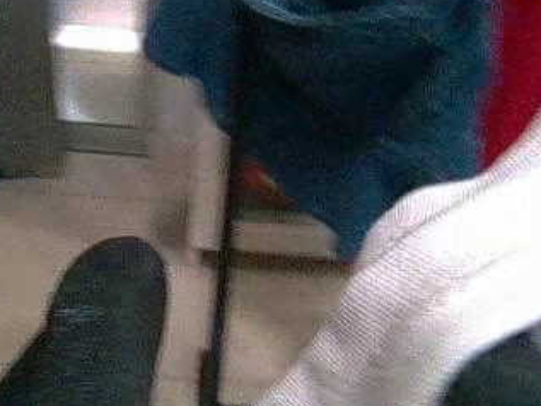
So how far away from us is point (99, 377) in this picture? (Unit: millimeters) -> 65 millimeters
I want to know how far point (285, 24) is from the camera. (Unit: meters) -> 0.59 meters
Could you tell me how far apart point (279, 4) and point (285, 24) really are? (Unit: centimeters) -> 7 centimeters
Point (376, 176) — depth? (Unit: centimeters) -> 70 centimeters
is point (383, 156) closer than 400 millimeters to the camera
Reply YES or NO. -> NO
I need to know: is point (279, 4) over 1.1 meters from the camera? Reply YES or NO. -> NO
